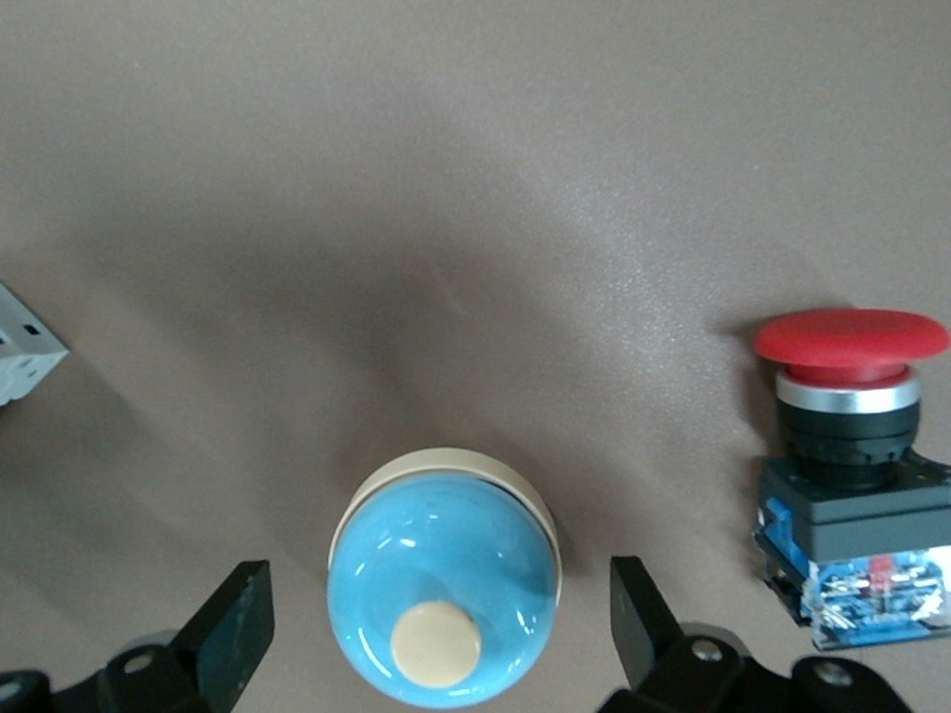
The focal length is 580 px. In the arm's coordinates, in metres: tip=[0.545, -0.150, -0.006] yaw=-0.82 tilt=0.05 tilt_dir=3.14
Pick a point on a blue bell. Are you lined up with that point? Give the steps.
Blue bell: pixel (442, 594)
Where the gripper would land: (440, 568)
Offset right in the picture ≈ 0.004 m
Offset up in the picture ≈ 0.013 m (measured parallel to the ground, though from here the point appears below the landing spot)
Picture right, in the arm's axes = (cos(yaw), sin(yaw)) = (cos(-0.82), sin(-0.82)) = (0.682, -0.731)
Picture up, in the arm's axes = (-sin(yaw), cos(yaw)) = (0.731, 0.682)
Move = offset right × picture right + offset up × picture up = 0.004 × (0.682, -0.731) + 0.013 × (0.731, 0.682) = (0.012, 0.006) m
Goal = tip + move = (0.545, -0.150) + (0.012, 0.006) = (0.557, -0.144) m
Length of the move = √(0.012² + 0.006²) = 0.013 m
Lined up (within 0.02 m)? 0.013 < 0.02, so yes
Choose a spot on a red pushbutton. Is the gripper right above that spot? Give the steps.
Red pushbutton: pixel (855, 452)
Where the gripper would land: (440, 568)
Offset right in the picture ≈ 0.096 m
Offset up in the picture ≈ 0.043 m
Picture right, in the arm's axes = (cos(yaw), sin(yaw)) = (cos(-0.82), sin(-0.82)) = (0.682, -0.731)
Picture up, in the arm's axes = (-sin(yaw), cos(yaw)) = (0.731, 0.682)
Move = offset right × picture right + offset up × picture up = 0.096 × (0.682, -0.731) + 0.043 × (0.731, 0.682) = (0.097, -0.041) m
Goal = tip + move = (0.545, -0.150) + (0.097, -0.041) = (0.642, -0.191) m
Length of the move = √(0.097² + (-0.041)²) = 0.105 m
Lined up (within 0.02 m)? 0.105 ≥ 0.02, so no
